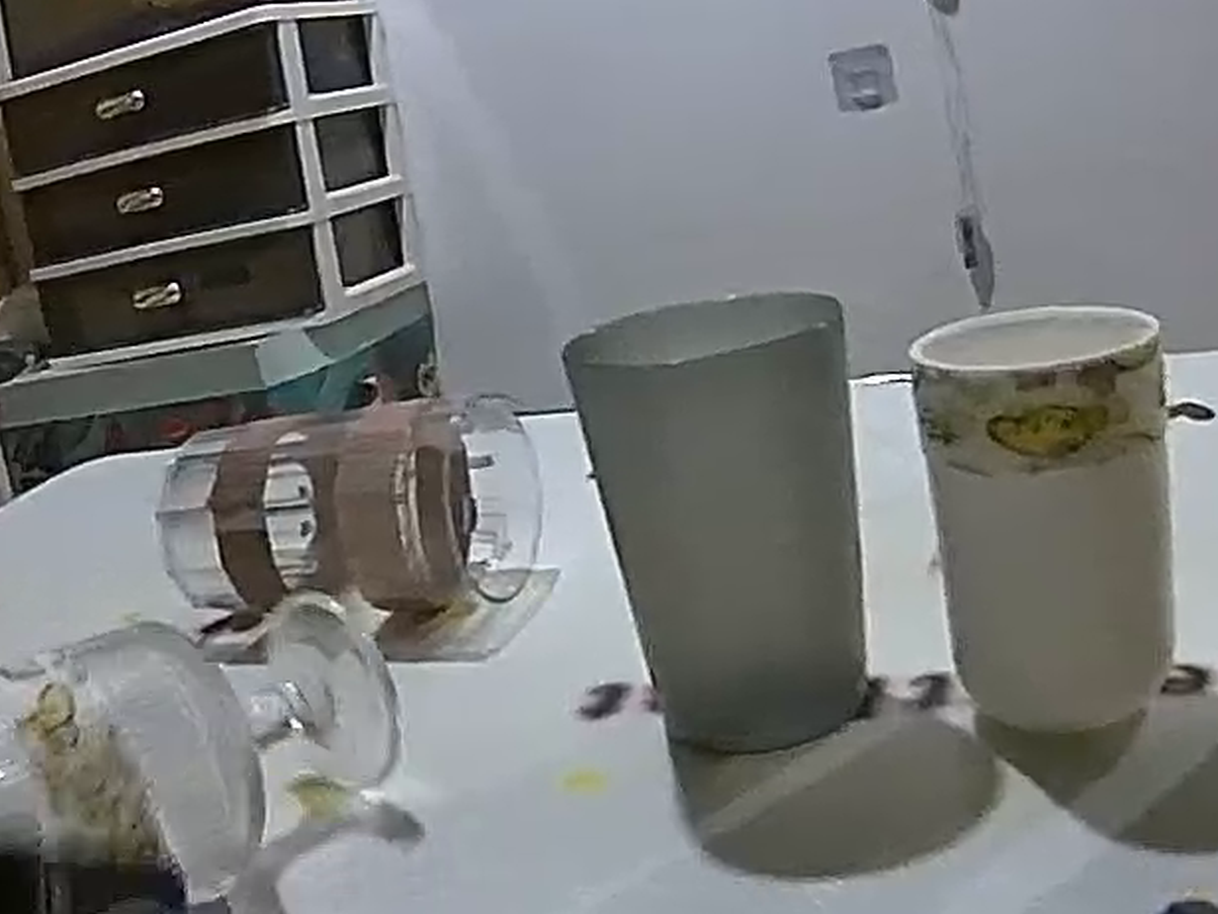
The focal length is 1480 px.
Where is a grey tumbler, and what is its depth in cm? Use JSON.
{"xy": [718, 414], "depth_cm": 36.2}
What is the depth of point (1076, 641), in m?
0.358
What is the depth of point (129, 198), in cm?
127.1
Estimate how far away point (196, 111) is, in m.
1.225
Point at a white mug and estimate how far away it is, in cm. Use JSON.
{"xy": [1037, 404], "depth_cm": 33.2}
